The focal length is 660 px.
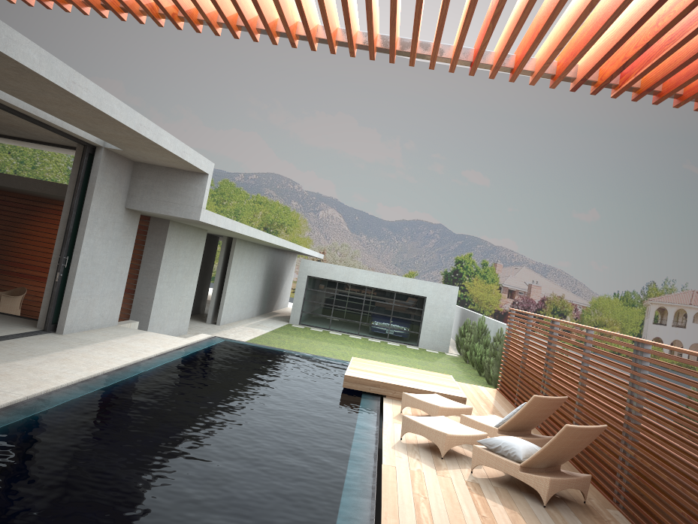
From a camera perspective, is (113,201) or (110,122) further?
(113,201)

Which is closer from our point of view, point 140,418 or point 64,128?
point 140,418

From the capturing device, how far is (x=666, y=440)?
625cm

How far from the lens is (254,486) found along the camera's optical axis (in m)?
5.75

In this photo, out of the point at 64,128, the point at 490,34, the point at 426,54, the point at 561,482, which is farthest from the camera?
the point at 64,128

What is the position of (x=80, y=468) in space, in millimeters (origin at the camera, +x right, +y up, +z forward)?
(-2124, -1628, 5422)

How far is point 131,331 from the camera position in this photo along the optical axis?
13254 mm

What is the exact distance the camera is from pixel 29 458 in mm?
5449

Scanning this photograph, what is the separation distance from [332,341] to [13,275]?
11304 mm

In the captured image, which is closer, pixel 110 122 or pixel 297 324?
pixel 110 122

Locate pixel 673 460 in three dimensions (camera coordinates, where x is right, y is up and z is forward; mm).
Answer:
(2812, -1711, 5893)

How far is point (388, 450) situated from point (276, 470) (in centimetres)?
180

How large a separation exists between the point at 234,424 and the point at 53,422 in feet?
6.35

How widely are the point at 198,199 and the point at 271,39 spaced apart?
9.52 meters

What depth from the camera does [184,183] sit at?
12.8m

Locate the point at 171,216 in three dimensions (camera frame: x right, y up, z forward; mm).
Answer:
(-3460, 898, 12946)

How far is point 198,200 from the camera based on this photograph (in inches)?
503

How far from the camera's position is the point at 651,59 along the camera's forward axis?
9.90 ft

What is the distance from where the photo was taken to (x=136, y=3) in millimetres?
3557

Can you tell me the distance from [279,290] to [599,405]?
2700 cm

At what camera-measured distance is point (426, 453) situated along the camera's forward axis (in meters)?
7.84

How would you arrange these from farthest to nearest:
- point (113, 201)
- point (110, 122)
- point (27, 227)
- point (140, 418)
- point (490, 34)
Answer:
point (27, 227)
point (113, 201)
point (110, 122)
point (140, 418)
point (490, 34)

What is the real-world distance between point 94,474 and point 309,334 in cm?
1987
